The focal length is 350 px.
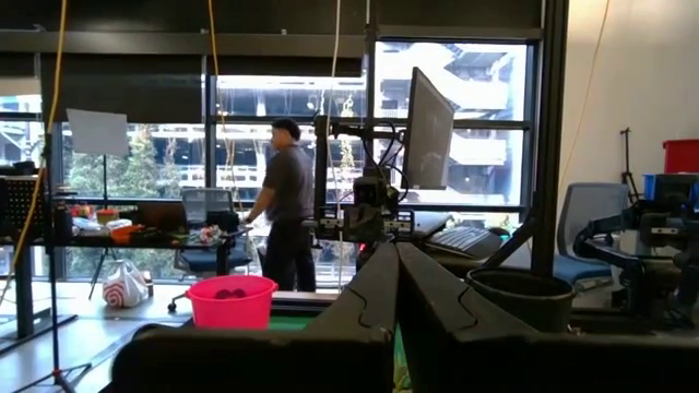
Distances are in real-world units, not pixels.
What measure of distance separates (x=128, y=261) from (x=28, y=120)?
156.3 centimetres

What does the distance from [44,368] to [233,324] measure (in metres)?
2.254

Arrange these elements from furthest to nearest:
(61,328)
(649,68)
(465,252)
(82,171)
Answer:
(82,171)
(649,68)
(61,328)
(465,252)

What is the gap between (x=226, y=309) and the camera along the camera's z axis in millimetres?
556

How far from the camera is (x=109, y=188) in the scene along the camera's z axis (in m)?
3.322

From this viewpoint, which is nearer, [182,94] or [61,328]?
[61,328]

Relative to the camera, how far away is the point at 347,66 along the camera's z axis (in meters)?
3.256

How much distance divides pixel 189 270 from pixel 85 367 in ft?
3.080

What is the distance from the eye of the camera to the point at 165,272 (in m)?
3.280

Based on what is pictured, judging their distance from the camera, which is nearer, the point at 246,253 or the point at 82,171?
the point at 246,253

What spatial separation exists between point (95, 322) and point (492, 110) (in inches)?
150.44

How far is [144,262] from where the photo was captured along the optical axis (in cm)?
326.4

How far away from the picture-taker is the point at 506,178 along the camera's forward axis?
3.581 metres

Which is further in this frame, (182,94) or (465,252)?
(182,94)

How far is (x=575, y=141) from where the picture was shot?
117.47 inches

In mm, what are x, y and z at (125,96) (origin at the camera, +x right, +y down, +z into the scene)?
(-2080, -945, 3198)

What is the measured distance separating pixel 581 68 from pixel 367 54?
5.994ft

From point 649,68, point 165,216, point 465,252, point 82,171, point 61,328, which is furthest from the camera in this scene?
point 82,171

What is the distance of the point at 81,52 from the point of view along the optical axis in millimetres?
3123

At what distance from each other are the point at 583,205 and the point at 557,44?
2.387 m

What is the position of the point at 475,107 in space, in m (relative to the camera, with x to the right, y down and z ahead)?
(1.195, -0.901, 3.432)

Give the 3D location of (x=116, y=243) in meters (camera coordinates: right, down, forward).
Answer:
(-1.301, 0.242, 1.928)

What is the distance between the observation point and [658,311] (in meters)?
0.759
